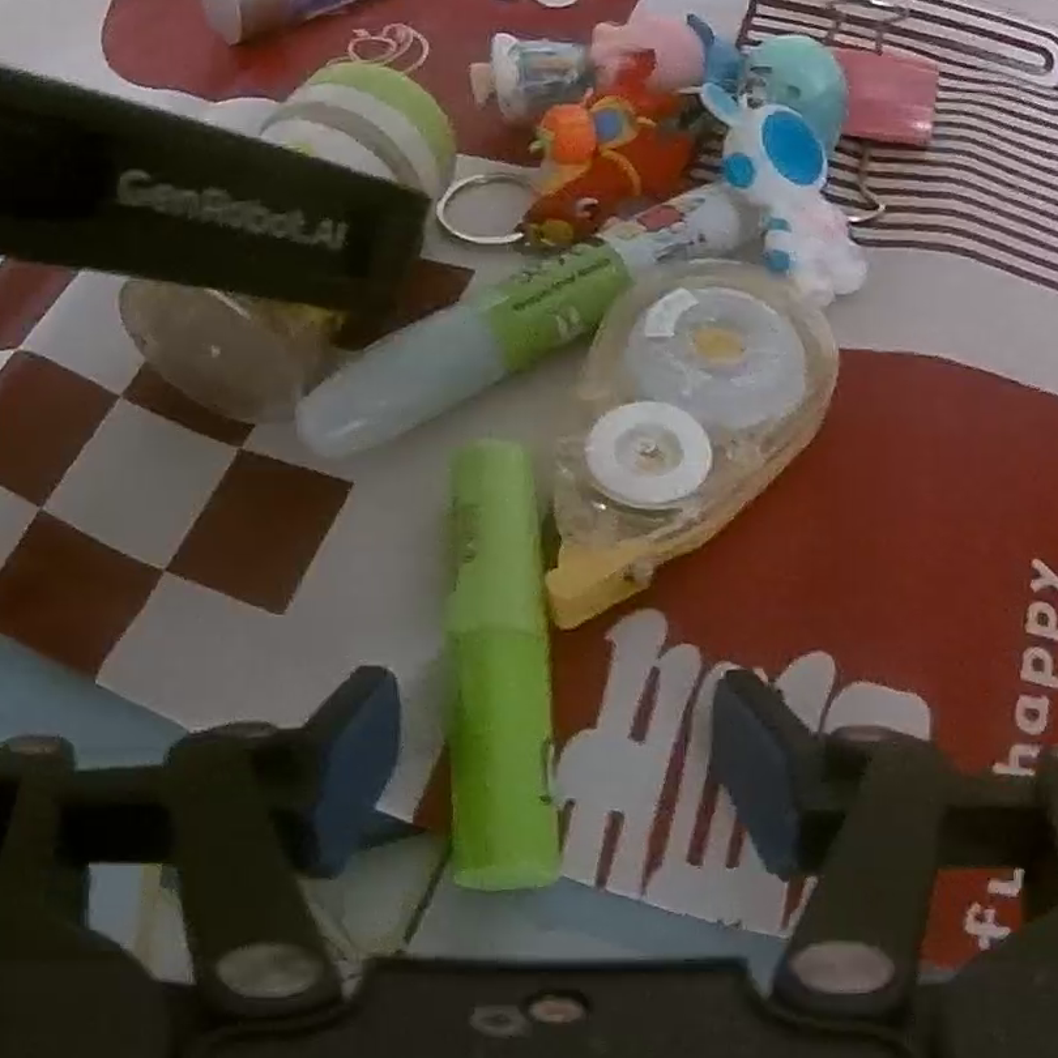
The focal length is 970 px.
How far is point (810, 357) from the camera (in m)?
0.197
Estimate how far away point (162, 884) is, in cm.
14.3
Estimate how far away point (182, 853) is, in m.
0.069
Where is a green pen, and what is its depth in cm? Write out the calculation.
Position in the image: (503, 670)
Endpoints: (442, 668), (551, 664)
Span in the image = √((551 - 442)² + (668 - 664)²) = 109 px
Physical span ≈ 1.8 cm
Distance from the camera = focal length · physical span / span in the image = 970 · 1.8 / 109 = 16.0 cm
